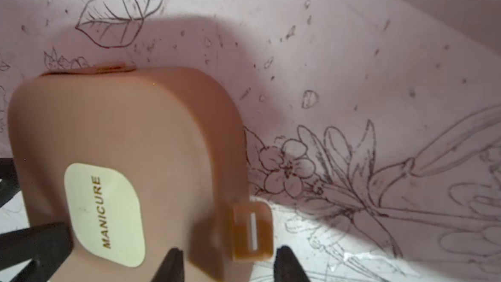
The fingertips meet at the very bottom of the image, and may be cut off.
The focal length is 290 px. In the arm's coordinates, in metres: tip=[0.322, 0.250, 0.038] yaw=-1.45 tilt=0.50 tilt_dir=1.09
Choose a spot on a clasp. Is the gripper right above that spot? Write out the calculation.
Clasp: pixel (251, 229)
Going straight down, the gripper lands at: (230, 264)
Error right in the picture ≈ 0.005 m
Error up in the picture ≈ 0.010 m
Picture right, in the arm's axes = (cos(yaw), sin(yaw)) = (cos(-1.45), sin(-1.45)) = (0.121, -0.993)
Picture up, in the arm's axes = (-sin(yaw), cos(yaw)) = (0.993, 0.121)
Move = error right · picture right + error up · picture up = 0.005 · (0.121, -0.993) + 0.010 · (0.993, 0.121) = (0.011, -0.004) m
Target = tip + move = (0.322, 0.250) + (0.011, -0.004) = (0.333, 0.246) m
Distance to move = √(0.011² + (-0.004)²) = 0.012 m
Lined up (within 0.02 m)? 0.012 < 0.02, so yes
